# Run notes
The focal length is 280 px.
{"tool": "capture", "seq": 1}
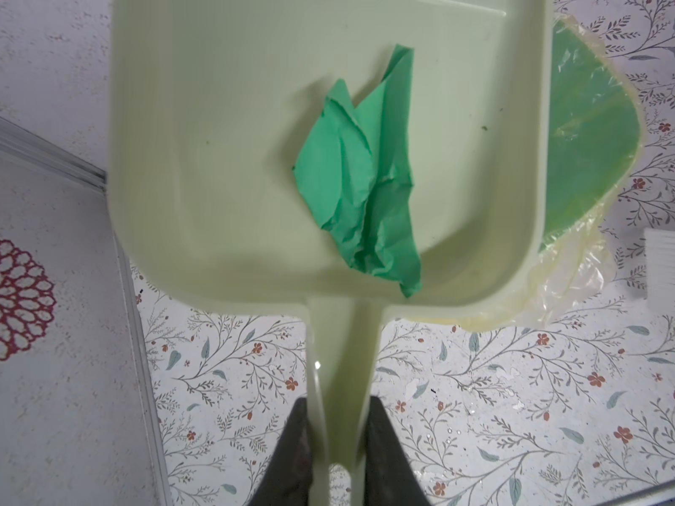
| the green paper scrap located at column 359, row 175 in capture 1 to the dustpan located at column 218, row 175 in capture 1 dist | 5 cm. |
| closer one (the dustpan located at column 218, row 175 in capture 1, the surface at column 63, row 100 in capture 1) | The dustpan located at column 218, row 175 in capture 1. |
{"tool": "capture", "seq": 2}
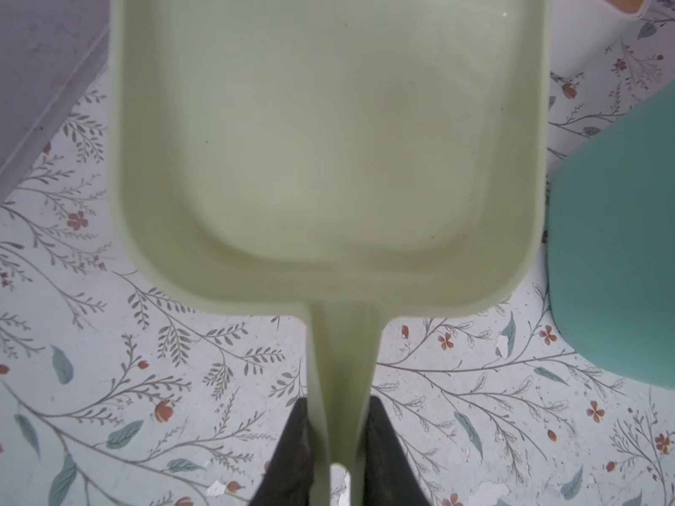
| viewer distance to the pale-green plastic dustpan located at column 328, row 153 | 11 cm. |
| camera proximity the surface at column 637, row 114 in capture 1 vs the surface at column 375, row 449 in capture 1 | The surface at column 375, row 449 in capture 1. |
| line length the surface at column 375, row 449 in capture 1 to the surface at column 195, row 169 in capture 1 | 10 cm. |
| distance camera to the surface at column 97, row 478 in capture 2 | 18 cm. |
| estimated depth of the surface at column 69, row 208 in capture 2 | 21 cm. |
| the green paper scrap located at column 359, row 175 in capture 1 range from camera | 10 cm. |
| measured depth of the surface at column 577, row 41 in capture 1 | 19 cm. |
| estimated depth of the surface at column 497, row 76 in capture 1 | 10 cm. |
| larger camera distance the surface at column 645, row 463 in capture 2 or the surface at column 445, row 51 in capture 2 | The surface at column 645, row 463 in capture 2. |
